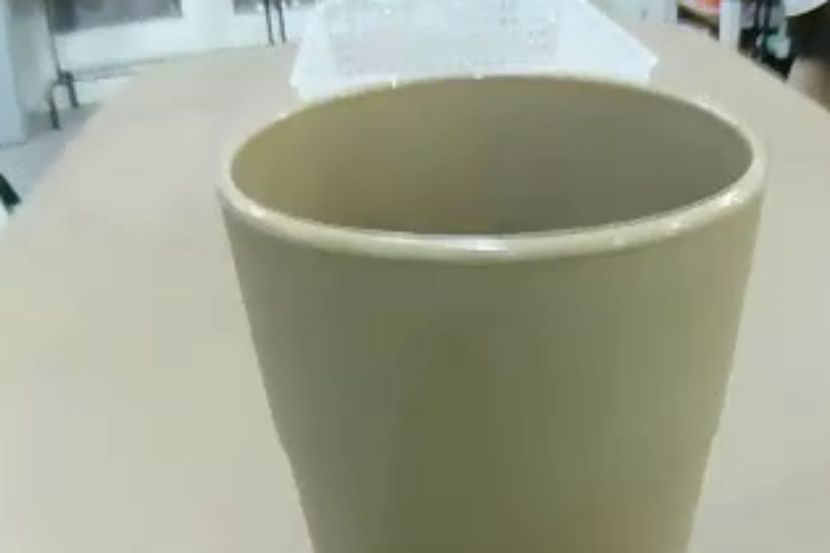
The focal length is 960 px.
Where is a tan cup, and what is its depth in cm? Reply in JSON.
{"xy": [496, 269], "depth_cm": 11.8}
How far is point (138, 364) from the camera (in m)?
0.398
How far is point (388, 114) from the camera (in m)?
0.181
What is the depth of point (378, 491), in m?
0.145
